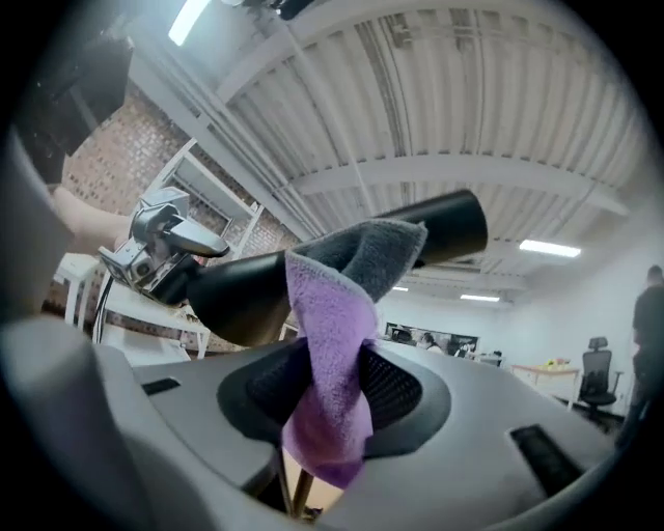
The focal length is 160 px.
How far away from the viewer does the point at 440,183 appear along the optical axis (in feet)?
5.511

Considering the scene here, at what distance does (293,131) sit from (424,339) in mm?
3548

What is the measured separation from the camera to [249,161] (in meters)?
1.708

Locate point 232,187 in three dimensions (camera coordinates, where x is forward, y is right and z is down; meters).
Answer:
(1.820, -1.392, -1.016)

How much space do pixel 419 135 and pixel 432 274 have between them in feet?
10.160

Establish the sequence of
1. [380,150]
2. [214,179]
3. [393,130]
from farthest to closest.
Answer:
[380,150] → [393,130] → [214,179]

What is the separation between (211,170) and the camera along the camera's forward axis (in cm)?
151.4

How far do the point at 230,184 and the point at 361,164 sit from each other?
178.4cm

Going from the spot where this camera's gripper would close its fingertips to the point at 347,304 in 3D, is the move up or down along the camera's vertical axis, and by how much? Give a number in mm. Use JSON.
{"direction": "up", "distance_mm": 27}

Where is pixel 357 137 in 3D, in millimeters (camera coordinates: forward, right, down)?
(1522, 278, -1432)

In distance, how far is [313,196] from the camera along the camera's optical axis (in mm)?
2706

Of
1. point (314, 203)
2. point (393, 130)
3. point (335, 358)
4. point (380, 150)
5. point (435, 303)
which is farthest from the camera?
point (435, 303)

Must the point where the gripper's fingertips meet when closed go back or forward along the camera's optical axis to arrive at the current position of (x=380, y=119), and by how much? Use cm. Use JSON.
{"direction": "forward", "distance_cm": 114.8}

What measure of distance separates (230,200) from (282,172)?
1316mm

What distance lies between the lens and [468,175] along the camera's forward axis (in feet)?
3.932

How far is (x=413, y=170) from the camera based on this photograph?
149.6cm

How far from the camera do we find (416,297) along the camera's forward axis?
4.533m

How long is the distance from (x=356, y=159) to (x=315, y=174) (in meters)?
0.650

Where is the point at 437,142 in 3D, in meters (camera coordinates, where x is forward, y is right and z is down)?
(1.247, 1.117, -1.270)

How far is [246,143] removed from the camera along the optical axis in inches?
59.52

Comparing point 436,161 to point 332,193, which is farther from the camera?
point 332,193

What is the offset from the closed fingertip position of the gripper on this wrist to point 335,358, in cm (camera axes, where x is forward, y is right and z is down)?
(-2.1, 0.8, 0.7)

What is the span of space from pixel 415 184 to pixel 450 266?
2.302 m

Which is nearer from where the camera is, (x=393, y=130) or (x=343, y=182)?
(x=393, y=130)

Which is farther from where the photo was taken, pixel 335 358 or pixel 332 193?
pixel 332 193

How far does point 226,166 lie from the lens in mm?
1678

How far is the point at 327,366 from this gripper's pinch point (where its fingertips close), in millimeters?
25
